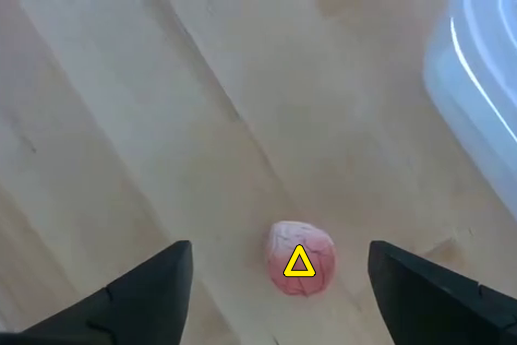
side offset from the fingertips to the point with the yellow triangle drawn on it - Right by 3 mm
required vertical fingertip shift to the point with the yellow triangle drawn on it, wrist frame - Down by 3 mm
